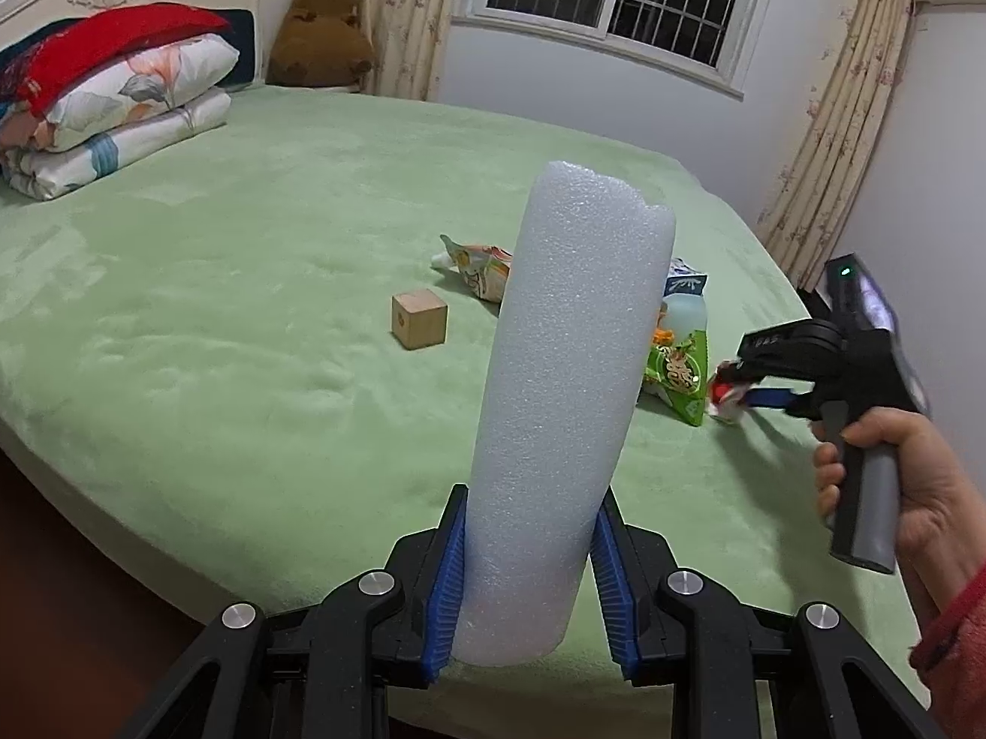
What gripper opening do I need for the small wooden cube? A rough figure will do. Say it as you would aloud.
forty-five millimetres
How wide should I open the fingers to get around the white foam tube? A rough figure will do. Say it as you would aloud.
thirty-one millimetres
Ranking the white foam tube and the green bed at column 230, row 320 by distance from the camera, which comes out farther?
the green bed
Need to know the nearer one: the brown plush toy or the small wooden cube.
the small wooden cube
Give me the direct distance from the white foam tube at column 568, row 395 to the green bed. A rough figure will do. Say it as you would aloud.
three hundred sixty-four millimetres
